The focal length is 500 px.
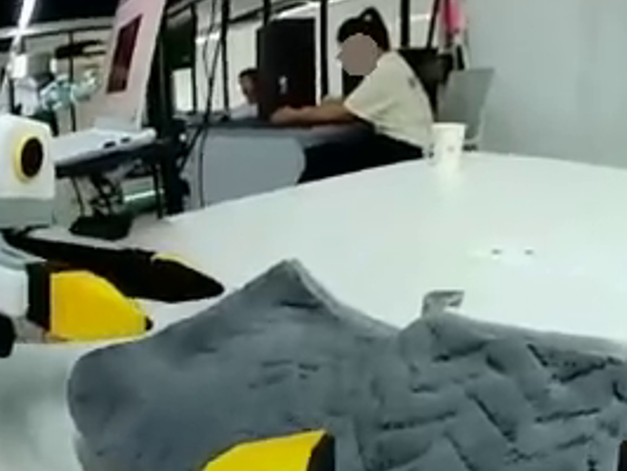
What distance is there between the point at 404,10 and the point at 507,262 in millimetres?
3655

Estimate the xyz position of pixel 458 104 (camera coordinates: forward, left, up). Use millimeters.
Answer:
(2197, -660, 614)

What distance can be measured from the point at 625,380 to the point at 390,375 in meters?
0.086

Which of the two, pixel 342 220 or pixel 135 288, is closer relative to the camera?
pixel 135 288

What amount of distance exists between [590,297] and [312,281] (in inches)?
8.59

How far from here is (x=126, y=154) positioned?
2.021 feet

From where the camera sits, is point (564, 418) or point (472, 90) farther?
point (472, 90)

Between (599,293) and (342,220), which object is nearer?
(599,293)

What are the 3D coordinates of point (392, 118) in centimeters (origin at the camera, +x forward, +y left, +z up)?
(209.2, -33.0, 50.3)

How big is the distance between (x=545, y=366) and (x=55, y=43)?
613.9 cm

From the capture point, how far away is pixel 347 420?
17.9cm

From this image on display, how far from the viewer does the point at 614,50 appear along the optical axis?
6.865 feet

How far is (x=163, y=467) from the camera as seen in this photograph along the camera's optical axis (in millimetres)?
160

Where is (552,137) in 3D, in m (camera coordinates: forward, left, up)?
(2.400, -1.259, 0.529)

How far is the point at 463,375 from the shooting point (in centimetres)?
16.9

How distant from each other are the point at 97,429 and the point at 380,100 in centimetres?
204.5

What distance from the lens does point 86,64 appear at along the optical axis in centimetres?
509.4

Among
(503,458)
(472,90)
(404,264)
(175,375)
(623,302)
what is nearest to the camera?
(503,458)

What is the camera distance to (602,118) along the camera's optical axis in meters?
2.239

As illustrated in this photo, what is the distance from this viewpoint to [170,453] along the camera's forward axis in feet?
0.544

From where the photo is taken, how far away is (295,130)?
7.432 feet

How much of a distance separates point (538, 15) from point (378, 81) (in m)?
1.034

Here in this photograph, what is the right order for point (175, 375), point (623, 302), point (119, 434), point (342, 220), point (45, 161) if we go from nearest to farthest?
point (119, 434)
point (175, 375)
point (45, 161)
point (623, 302)
point (342, 220)
